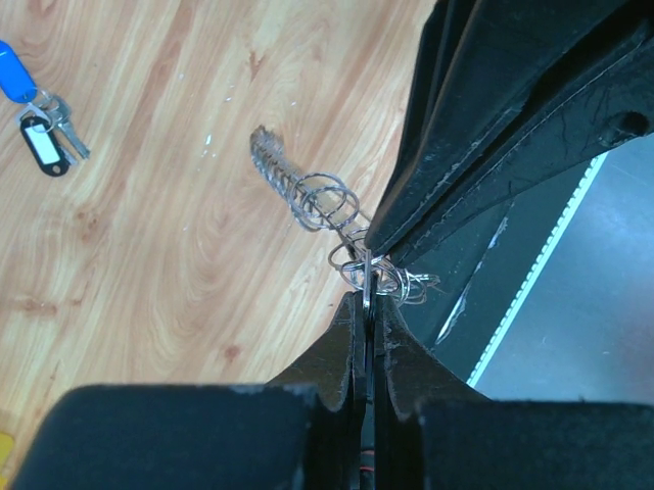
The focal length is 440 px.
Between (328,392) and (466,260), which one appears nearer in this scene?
(328,392)

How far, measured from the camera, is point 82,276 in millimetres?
408

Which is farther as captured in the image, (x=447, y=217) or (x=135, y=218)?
(x=135, y=218)

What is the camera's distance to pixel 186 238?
40.7 cm

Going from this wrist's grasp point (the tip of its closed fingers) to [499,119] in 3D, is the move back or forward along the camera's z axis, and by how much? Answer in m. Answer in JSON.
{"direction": "back", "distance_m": 0.057}

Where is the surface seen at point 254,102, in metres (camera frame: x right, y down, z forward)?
(-0.060, -0.122, 0.386)

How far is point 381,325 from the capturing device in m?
0.11

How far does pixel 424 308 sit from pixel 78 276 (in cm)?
31.7

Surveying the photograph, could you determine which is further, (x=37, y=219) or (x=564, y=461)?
(x=37, y=219)

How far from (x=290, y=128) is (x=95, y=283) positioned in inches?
8.64

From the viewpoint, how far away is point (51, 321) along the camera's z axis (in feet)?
1.36

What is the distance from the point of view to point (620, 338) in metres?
0.46

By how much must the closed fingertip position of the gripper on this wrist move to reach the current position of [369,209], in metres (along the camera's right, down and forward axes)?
(0.026, -0.052, 0.265)

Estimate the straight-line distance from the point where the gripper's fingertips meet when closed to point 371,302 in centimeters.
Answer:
2.0

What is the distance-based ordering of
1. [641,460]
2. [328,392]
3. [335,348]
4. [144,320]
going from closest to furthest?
1. [641,460]
2. [328,392]
3. [335,348]
4. [144,320]

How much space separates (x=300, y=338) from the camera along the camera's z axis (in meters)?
0.44

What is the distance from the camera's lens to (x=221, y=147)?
392mm

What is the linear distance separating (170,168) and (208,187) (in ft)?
0.11

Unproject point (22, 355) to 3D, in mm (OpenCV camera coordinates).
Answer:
(-269, 99, 419)

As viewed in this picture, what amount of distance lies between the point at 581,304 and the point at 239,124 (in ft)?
1.29

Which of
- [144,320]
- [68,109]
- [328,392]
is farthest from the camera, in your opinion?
[144,320]

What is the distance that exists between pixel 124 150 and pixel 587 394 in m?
0.54

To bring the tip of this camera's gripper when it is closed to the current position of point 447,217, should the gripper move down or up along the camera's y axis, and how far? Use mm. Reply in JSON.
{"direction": "up", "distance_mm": 26}

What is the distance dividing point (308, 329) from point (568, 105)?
37.4 cm

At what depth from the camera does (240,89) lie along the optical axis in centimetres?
38.3

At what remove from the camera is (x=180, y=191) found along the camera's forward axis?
1.305 ft

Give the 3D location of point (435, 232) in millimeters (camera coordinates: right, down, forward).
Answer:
(32, -4, 126)
